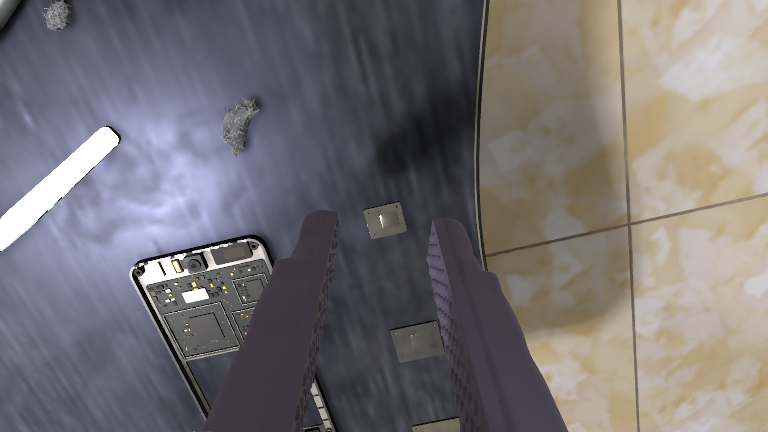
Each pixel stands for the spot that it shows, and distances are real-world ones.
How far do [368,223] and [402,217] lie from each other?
0.62 inches

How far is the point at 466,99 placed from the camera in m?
0.193

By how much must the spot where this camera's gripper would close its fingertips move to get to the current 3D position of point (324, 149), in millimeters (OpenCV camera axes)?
(-26, -36, 33)

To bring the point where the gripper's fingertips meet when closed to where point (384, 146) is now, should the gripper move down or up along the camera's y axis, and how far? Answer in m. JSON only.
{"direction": "up", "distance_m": 0.037}

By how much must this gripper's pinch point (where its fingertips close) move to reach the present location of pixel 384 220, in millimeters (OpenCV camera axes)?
(0, -5, 44)

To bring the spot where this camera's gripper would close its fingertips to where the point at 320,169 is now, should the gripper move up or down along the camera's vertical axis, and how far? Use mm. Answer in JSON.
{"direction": "up", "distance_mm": 27}

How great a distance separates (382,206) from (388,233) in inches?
0.54

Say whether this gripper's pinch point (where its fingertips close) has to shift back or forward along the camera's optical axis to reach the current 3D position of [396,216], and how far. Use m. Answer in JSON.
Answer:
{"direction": "forward", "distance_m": 0.043}

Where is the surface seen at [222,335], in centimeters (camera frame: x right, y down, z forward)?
(-8.1, 6.0, 23.4)

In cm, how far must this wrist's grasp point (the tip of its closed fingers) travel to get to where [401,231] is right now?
4.7

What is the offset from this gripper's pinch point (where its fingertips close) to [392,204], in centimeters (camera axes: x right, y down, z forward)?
(0.4, -1.2, 4.1)

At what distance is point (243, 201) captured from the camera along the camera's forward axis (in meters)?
0.210

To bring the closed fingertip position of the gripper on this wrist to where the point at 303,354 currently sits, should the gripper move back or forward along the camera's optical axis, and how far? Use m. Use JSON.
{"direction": "back", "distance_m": 0.074}

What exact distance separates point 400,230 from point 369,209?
0.018 m

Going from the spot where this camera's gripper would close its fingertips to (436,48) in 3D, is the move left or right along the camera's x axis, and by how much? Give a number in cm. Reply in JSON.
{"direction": "right", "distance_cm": 2.1}

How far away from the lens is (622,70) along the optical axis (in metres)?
0.460

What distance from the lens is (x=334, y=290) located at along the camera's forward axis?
8.98 inches

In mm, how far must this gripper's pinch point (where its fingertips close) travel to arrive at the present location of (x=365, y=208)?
45

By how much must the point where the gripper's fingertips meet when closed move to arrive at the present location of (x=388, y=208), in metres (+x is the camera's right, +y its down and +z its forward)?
(0.002, -0.010, 0.042)

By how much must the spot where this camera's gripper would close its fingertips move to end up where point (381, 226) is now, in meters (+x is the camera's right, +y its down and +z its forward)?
(-0.001, -0.002, 0.045)
